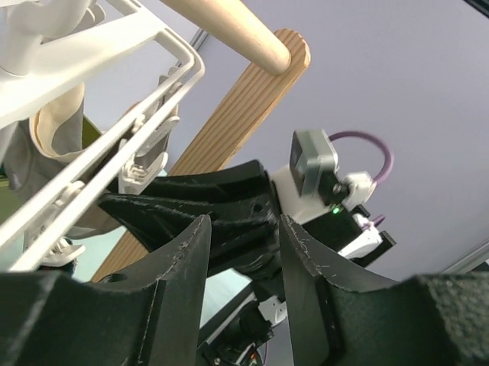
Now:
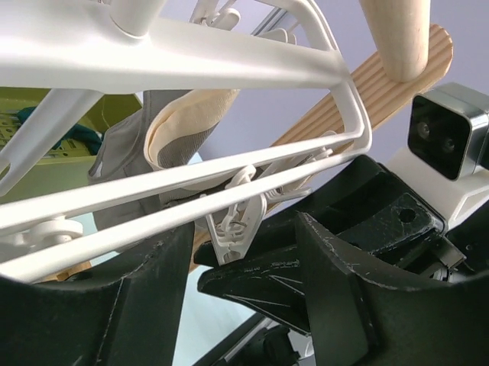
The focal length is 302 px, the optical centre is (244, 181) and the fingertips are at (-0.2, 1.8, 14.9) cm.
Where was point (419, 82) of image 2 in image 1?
[289, 73]
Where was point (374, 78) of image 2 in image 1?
[258, 74]
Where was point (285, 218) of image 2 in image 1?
[182, 181]
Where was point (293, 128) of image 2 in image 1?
[208, 121]
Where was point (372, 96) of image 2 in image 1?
[258, 89]
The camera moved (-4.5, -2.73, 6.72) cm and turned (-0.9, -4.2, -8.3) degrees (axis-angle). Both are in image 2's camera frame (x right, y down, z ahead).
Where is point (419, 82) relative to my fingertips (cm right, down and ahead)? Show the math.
Match in image 1: (289, 73)
Lens distortion: small
With the camera's turn undone = (289, 73) rotated by (0.9, 4.2, 8.3) degrees = (328, 75)
Shift in x = 328 − 419 = -91 px
Pixels from centre = 328 − 244 = 84 px
Depth = (focal length × move right − pixels from centre × move ahead) ÷ shift = (302 × (-4.5) − 84 × 6.72) ÷ (-91) = (-1359 − 564.48) ÷ (-91) = -1923.48 ÷ (-91) = 21.1 cm
Right of the camera ≈ 12.4 cm
Down from the camera ≈ -7.0 cm
From the fingertips = (right, down, depth) − fingertips = (12.4, -7.0, 21.1) − (-0.2, 1.8, 14.9) = (12.6, -8.8, 6.2) cm
Between the fingers? no
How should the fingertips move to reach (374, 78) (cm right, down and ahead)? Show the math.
Match in image 1: (258, 74)
Lens distortion: small
With the camera's turn undone = (258, 74) rotated by (0.9, 4.2, 8.3) degrees = (296, 73)
Shift in x = 296 − 374 = -78 px
Pixels from centre = 296 − 244 = 52 px
Depth = (focal length × move right − pixels from centre × move ahead) ÷ shift = (302 × (-4.5) − 52 × 6.72) ÷ (-78) = (-1359 − 349.44) ÷ (-78) = -1708.44 ÷ (-78) = 21.9 cm
Right of the camera ≈ 9.6 cm
Down from the camera ≈ -7.5 cm
From the fingertips = (right, down, depth) − fingertips = (9.6, -7.5, 21.9) − (-0.2, 1.8, 14.9) = (9.8, -9.3, 7.0) cm
Between the fingers? no
